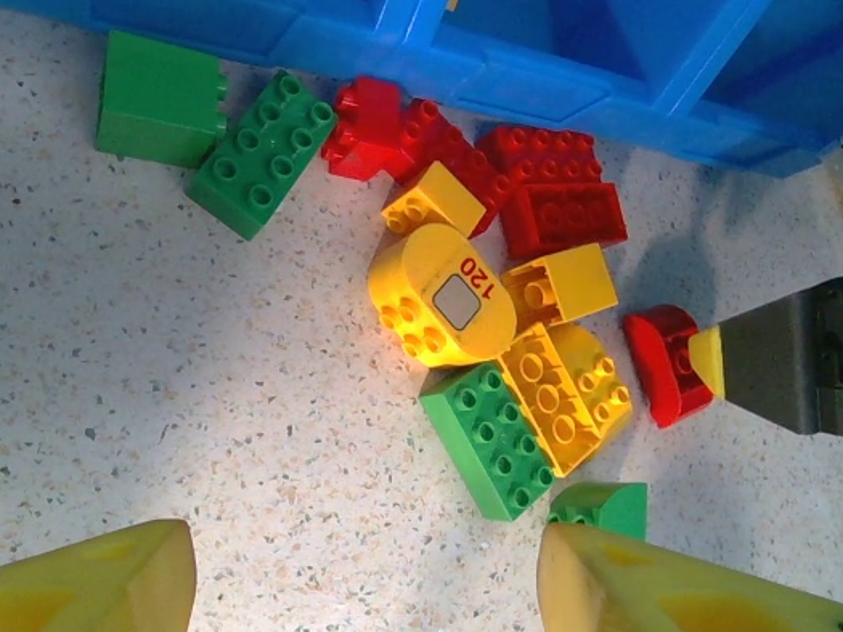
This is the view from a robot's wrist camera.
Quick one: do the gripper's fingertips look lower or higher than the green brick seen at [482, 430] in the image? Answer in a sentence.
In the image, the gripper's fingertips appear lower than the green brick seen at [482, 430].
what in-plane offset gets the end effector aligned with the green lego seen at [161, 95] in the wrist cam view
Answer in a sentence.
Lining the jaws up with the green lego seen at [161, 95] requires a translation of 7.2 centimetres left and 4.6 centimetres up.
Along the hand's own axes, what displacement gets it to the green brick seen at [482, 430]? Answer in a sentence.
Move the gripper 4.9 centimetres right, 8.5 centimetres down and 14.7 centimetres forward.
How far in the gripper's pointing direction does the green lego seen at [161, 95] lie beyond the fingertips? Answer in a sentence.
In the gripper's forward direction, the gap from the tips to the green lego seen at [161, 95] measures 16.2 centimetres.
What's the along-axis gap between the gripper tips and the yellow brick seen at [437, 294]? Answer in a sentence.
The fingertips would come level with the yellow brick seen at [437, 294] after a forward move of 16.4 centimetres.
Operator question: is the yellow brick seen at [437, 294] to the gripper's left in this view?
nope
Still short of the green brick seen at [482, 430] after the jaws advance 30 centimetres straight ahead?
nope
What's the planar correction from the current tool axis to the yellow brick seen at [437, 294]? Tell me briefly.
It's 2.8 centimetres right and 3.0 centimetres down.
